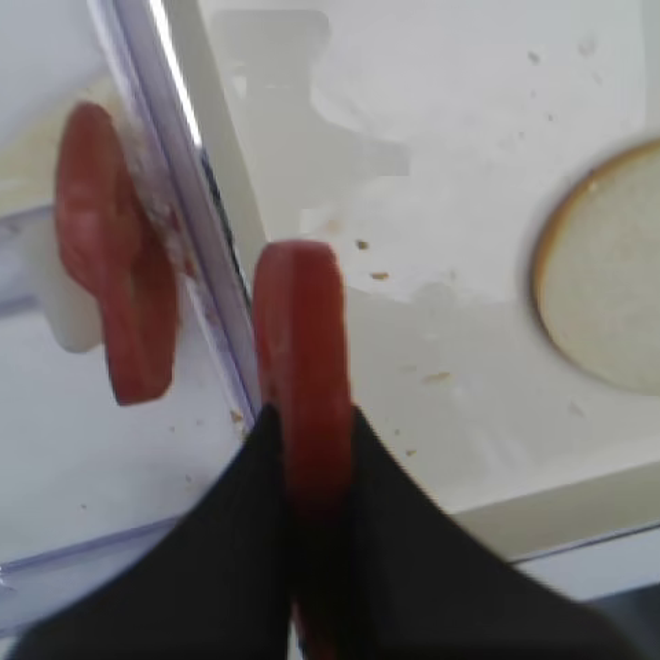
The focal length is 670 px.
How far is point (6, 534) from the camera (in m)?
0.274
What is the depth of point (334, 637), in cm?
9.7
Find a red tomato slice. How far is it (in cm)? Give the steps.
Position in the image: (299, 282)
Endpoints: (293, 240), (314, 516)
Size in pixels = sqrt((314 - 293)**2 + (516 - 240)**2) = 277 px
Real size ~ 3.9 cm
Distance = focal length * real size / size in pixels = 670 * 3.9 / 277 = 9.4 cm
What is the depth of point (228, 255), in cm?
23.4
